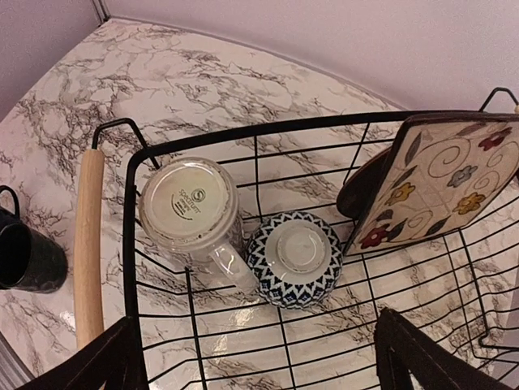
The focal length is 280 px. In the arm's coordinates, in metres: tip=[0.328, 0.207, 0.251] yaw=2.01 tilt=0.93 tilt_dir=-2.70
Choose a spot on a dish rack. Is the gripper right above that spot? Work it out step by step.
Dish rack: at (242, 134)
Spot straight below the gripper: (255, 328)
Error right in the image ≈ -0.009 m
Error up in the image ≈ 0.160 m
Image right, in the arm's axes = (cos(yaw), sin(yaw)) = (cos(2.01), sin(2.01)) = (-0.425, 0.905)
Image up, in the arm's axes = (-sin(yaw), cos(yaw)) = (-0.905, -0.425)
Move = error right × image right + error up × image up = -0.009 × (-0.425, 0.905) + 0.160 × (-0.905, -0.425) = (-0.141, -0.076) m
New position = tip + move = (0.328, 0.207) + (-0.141, -0.076) = (0.187, 0.131) m
Distance to move = √((-0.141)² + (-0.076)²) = 0.160 m
Lined up (within 0.02 m)? 0.160 ≥ 0.02, so no
